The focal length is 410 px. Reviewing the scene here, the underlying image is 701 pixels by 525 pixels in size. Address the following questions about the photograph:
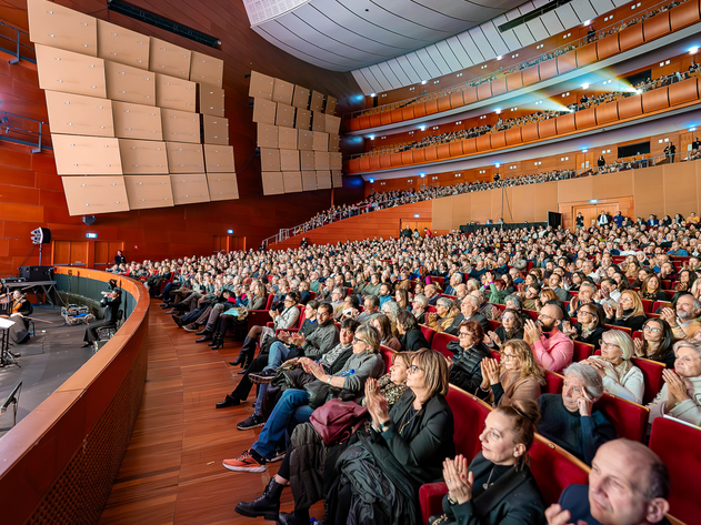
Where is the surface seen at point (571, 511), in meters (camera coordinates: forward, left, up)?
(0.98, -0.54, -0.61)

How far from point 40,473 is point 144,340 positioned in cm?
278

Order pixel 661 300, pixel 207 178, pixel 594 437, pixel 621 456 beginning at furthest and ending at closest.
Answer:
pixel 207 178 → pixel 661 300 → pixel 594 437 → pixel 621 456

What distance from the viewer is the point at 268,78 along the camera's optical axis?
50.9 feet

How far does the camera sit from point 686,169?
36.1ft

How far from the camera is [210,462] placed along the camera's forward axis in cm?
227

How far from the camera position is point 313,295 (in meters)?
5.85

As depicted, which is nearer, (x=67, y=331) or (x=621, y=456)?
(x=621, y=456)

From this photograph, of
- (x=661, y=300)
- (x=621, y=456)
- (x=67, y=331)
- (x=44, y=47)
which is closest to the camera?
(x=621, y=456)

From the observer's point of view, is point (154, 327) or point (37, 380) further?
point (154, 327)

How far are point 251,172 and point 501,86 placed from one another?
393 inches

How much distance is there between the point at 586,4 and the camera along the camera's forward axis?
14.3m

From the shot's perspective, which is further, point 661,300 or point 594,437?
point 661,300

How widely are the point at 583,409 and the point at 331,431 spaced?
102 cm

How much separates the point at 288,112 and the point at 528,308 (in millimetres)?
14709

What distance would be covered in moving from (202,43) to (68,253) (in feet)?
26.9

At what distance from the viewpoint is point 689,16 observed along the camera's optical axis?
1084 centimetres

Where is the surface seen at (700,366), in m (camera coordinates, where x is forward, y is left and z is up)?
(1.62, -1.41, -0.42)

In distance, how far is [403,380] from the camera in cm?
174

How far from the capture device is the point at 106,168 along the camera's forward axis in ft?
37.2

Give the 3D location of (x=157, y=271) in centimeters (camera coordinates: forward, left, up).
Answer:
(1056, 500, -24)

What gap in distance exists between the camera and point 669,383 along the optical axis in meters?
1.62

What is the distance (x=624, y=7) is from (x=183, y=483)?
709 inches
